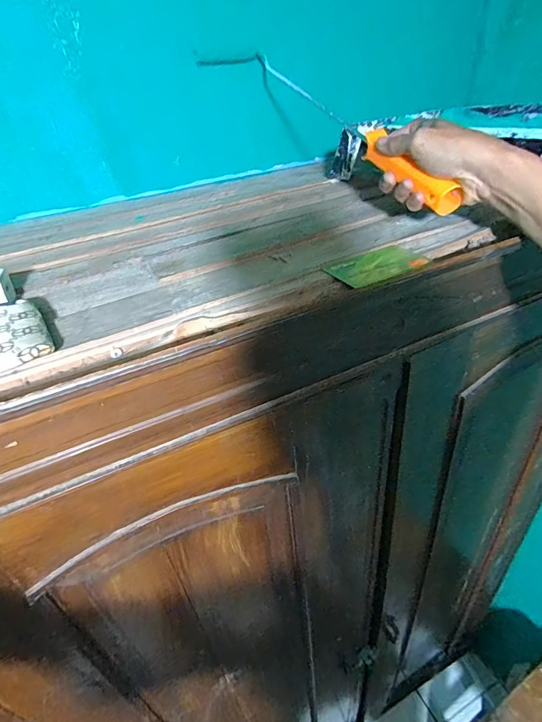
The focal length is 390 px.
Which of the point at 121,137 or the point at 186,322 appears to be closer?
the point at 186,322

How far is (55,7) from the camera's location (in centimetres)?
55.3

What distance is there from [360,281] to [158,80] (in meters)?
0.608

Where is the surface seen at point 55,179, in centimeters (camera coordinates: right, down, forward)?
(-38.0, -32.0, 67.4)

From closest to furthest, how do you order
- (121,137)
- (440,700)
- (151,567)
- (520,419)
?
(151,567) → (121,137) → (520,419) → (440,700)

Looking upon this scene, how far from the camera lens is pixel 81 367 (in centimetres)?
27.7

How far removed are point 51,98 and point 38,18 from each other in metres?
0.097

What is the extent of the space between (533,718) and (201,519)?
109.5 centimetres

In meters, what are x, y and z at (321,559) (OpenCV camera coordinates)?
(0.182, 0.716, 1.394)

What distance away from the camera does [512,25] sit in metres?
0.779

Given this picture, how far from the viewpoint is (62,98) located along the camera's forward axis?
2.019 ft

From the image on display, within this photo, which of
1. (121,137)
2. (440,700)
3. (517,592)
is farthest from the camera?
(440,700)

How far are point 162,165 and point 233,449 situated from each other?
60.1cm

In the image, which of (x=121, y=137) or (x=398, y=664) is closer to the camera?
(x=121, y=137)

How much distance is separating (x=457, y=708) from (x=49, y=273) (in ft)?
6.630

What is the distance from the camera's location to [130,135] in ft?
2.243

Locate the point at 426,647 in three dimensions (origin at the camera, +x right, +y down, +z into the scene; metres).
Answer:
(0.552, 1.022, 1.387)

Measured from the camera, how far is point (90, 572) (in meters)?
0.394

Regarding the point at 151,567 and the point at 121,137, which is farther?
the point at 121,137

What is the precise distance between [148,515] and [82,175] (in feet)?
2.003

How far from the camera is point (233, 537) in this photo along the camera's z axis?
0.468 meters

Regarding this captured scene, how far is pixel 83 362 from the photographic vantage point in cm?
27.7

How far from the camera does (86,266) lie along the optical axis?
0.418 meters
